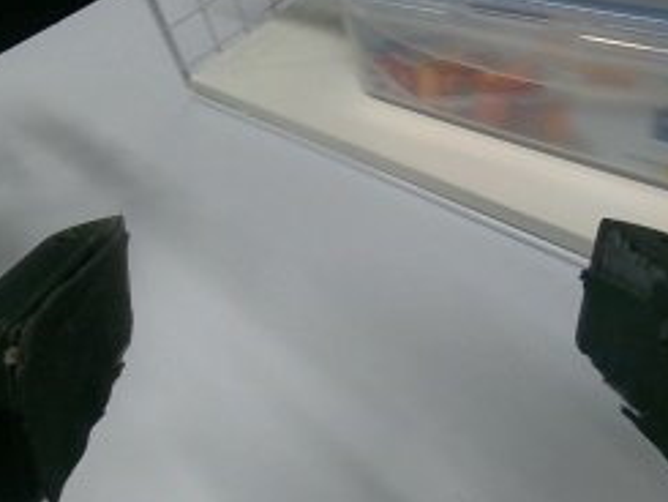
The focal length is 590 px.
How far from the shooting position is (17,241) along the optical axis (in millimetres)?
299

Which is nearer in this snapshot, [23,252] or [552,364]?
[552,364]

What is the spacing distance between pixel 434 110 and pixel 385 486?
16.2 cm

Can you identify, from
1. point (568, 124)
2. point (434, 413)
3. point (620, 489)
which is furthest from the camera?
point (568, 124)

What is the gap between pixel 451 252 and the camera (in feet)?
0.781

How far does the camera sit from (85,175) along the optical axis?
326mm

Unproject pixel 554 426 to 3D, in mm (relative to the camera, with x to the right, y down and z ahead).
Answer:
(66, 53, 185)

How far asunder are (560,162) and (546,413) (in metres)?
0.102

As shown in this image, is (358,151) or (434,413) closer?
(434,413)

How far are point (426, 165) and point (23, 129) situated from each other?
0.279m

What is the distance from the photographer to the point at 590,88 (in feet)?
0.669

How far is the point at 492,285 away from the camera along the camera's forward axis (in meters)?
0.224

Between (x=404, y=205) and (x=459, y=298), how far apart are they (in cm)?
5.5

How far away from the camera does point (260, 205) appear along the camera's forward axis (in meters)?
0.279

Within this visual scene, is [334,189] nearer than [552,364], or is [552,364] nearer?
[552,364]

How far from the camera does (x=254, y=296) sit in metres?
0.243

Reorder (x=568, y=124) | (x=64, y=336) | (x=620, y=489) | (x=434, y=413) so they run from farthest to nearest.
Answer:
(x=568, y=124) > (x=434, y=413) > (x=620, y=489) > (x=64, y=336)

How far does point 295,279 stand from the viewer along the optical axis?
245mm

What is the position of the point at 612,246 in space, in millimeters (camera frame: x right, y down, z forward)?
(41, -1, 90)

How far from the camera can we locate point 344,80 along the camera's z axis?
311 millimetres

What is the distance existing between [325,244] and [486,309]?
2.88 inches

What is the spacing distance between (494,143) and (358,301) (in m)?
0.091

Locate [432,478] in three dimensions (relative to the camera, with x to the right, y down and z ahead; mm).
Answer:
(29, 68, 182)
